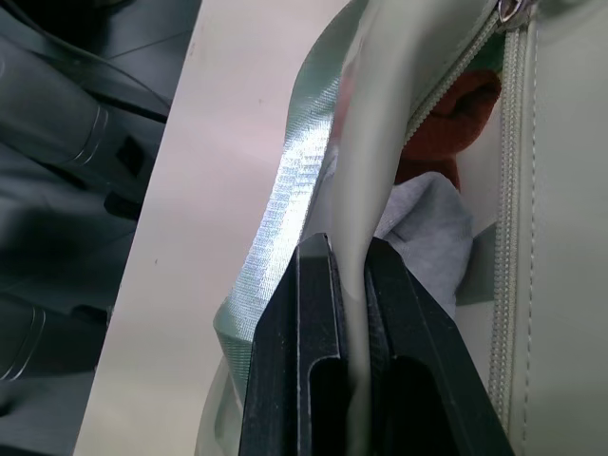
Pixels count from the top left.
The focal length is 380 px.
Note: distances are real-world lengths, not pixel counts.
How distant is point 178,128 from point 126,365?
5.6 in
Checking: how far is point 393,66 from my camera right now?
2.9 in
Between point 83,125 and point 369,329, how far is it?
17.6 in
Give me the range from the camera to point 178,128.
9.3 in
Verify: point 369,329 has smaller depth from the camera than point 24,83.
Yes
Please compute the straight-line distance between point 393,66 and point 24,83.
16.4 in
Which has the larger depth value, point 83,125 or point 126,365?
Point 83,125
